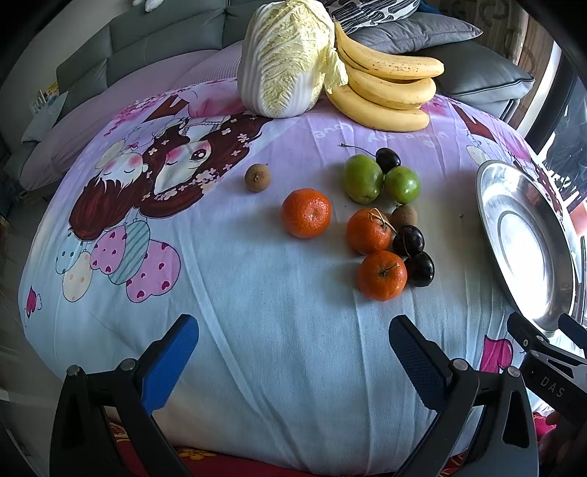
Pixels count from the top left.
Judging by eye, the dark cherry @ (418, 265) is 154mm from the camera.
The width across the small brown fruit @ (257, 178) works out to 24mm.
